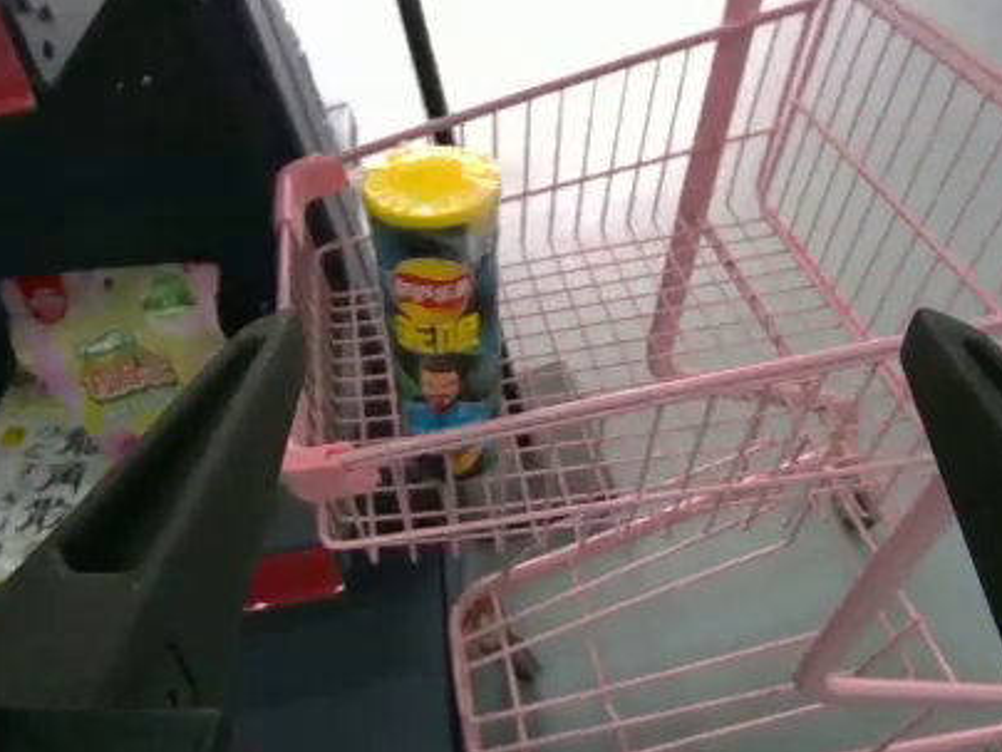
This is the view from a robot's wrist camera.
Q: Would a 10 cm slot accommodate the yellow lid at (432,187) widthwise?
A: Yes.
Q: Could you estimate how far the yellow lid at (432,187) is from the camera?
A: Somewhere near 39.6 cm.
